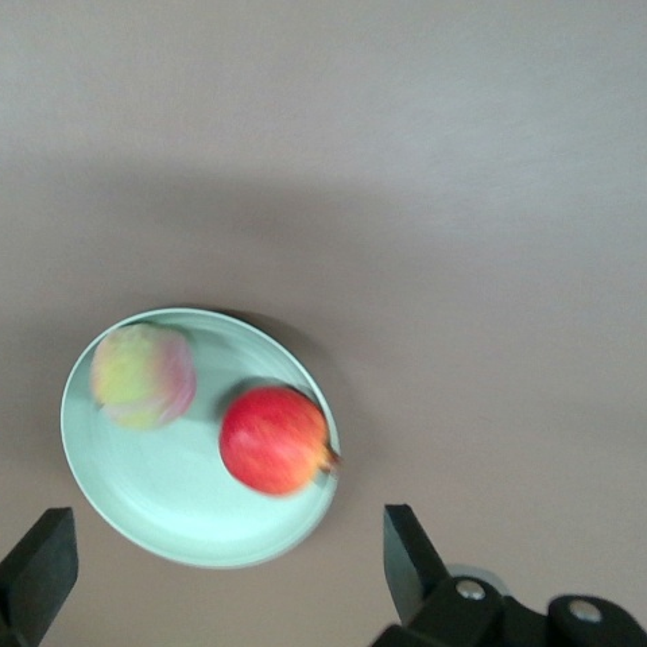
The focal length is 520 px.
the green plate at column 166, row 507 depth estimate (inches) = 18.0
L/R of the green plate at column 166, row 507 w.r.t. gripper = left
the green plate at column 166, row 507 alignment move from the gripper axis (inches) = 2.9 left, 5.2 down
